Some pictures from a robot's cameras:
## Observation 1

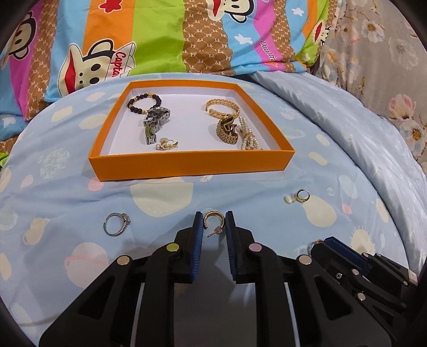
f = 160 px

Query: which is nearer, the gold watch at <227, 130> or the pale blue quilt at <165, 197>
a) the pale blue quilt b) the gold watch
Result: a
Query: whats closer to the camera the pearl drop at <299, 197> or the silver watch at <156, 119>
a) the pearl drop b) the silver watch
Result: a
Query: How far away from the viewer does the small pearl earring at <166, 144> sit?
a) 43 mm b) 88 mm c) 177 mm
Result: c
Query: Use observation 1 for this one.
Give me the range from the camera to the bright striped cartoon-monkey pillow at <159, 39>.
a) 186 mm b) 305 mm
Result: b
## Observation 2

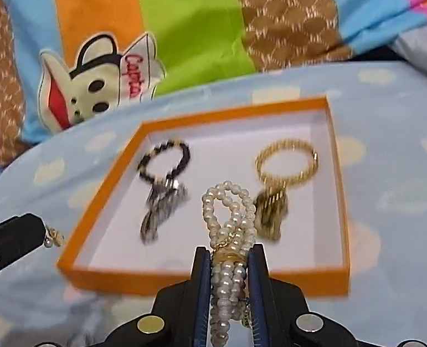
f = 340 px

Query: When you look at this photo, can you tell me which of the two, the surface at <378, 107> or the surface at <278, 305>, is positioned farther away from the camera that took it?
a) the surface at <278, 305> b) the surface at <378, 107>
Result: b
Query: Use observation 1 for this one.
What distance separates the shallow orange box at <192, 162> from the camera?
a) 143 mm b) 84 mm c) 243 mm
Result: a
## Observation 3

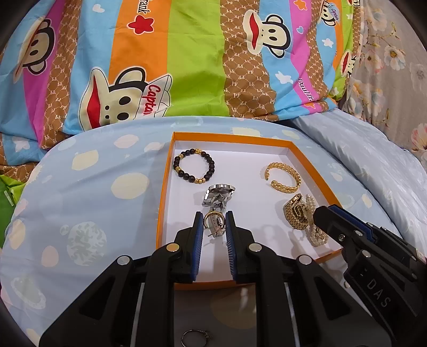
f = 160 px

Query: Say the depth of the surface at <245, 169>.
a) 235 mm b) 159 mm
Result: a
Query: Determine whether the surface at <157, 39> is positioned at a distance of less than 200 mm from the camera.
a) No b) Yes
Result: a
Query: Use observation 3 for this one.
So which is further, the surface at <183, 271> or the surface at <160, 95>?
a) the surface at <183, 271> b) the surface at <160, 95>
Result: b
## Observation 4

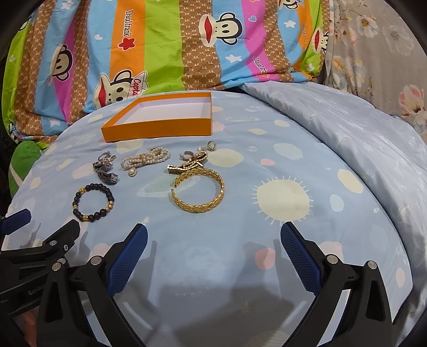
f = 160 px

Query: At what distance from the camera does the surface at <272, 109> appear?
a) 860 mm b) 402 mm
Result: b
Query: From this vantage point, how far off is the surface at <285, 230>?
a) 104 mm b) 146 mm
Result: a
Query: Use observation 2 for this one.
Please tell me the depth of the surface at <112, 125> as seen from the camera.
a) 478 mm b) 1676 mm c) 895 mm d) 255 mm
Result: a
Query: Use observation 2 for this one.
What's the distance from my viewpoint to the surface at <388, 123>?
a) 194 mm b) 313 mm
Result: b
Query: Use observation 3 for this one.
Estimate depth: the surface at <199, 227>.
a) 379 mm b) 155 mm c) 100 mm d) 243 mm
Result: c
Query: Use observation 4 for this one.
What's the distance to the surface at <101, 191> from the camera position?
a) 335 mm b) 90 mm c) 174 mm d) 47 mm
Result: c
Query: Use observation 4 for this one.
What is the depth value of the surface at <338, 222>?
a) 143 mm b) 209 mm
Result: a
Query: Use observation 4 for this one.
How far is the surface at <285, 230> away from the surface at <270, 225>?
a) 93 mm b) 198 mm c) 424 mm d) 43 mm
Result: d
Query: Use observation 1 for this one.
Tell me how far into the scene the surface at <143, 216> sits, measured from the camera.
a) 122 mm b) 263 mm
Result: a
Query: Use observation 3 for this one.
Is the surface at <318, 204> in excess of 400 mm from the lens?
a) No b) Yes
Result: a
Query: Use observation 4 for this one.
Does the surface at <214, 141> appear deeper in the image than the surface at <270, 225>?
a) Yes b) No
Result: a
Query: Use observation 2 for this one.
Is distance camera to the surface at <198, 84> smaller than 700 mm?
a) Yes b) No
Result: a
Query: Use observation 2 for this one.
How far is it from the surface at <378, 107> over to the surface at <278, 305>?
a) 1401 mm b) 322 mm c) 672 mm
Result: b
